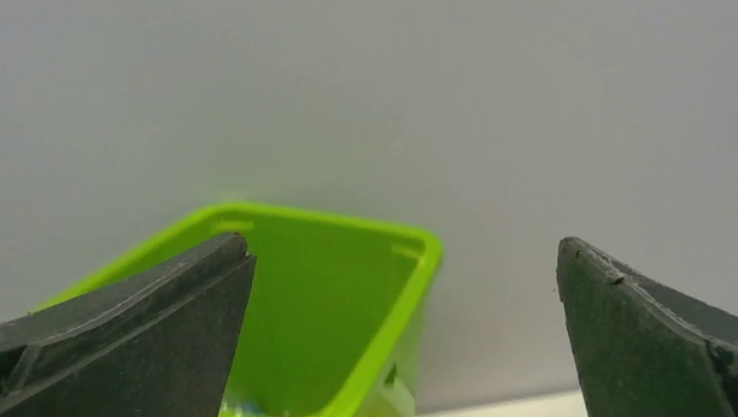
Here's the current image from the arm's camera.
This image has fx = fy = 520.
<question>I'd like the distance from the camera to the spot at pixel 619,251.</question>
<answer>73.7 cm</answer>
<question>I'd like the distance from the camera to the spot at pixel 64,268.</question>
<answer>66.5 cm</answer>
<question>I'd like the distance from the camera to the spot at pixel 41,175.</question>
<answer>61.3 cm</answer>
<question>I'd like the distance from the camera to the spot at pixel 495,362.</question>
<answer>80.0 cm</answer>
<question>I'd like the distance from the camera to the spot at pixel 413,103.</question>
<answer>61.2 cm</answer>
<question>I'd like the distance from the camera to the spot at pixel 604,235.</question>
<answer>72.1 cm</answer>
